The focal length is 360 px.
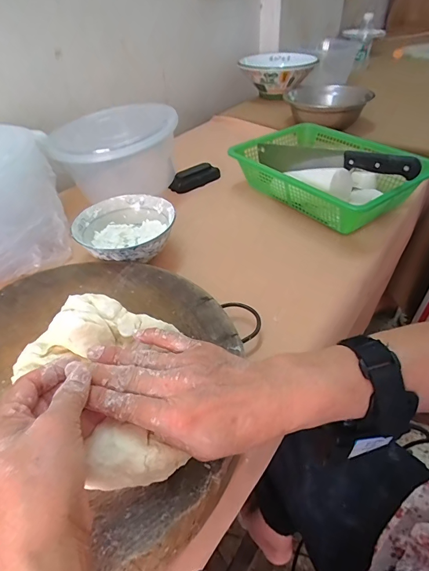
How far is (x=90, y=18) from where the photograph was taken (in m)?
0.729

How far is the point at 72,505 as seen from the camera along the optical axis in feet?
0.624

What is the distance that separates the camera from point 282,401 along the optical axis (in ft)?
0.809

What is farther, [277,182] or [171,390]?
[277,182]

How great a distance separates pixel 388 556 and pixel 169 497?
25.5 cm

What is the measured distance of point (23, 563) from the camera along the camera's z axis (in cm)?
16.6

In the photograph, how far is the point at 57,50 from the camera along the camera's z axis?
0.708 metres

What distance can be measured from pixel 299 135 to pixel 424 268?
1.338ft

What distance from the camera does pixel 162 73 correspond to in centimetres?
93.3

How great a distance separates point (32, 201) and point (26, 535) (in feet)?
1.493

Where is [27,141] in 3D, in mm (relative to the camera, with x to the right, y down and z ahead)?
(-269, -207, 517)

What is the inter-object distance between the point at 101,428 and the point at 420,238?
2.454 ft

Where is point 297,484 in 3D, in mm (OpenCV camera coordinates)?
(102, 245, 442)

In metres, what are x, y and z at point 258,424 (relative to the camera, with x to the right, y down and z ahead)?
(0.030, 0.094, 0.242)

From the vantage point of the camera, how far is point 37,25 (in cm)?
66.2

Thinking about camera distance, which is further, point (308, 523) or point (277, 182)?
point (277, 182)

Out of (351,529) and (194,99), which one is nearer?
(351,529)

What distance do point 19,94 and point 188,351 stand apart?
668mm

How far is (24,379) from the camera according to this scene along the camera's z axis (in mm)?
243

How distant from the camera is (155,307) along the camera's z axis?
1.359ft

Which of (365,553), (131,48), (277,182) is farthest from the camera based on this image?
(131,48)

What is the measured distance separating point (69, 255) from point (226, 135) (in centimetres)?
58.9

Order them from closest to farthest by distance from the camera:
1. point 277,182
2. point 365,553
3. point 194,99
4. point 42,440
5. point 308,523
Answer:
point 42,440 → point 365,553 → point 308,523 → point 277,182 → point 194,99
